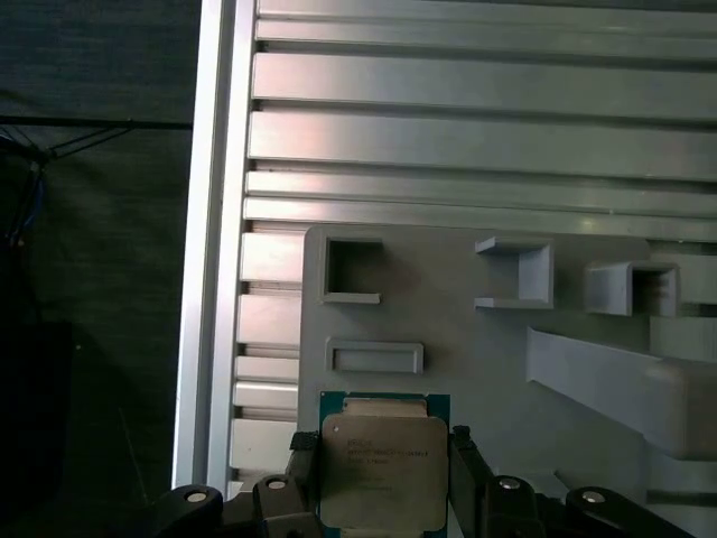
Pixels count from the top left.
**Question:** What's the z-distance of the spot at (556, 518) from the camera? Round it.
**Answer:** 11 centimeters.

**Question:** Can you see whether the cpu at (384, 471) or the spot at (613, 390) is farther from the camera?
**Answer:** The spot at (613, 390).

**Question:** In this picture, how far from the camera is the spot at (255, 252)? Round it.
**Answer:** 29 centimeters.

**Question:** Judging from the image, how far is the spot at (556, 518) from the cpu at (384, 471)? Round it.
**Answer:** 6 centimeters.

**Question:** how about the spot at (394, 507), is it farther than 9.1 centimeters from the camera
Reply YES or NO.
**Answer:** YES.

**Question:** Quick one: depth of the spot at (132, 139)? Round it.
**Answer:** 118 centimeters.

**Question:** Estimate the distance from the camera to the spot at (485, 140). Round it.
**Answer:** 29 centimeters.

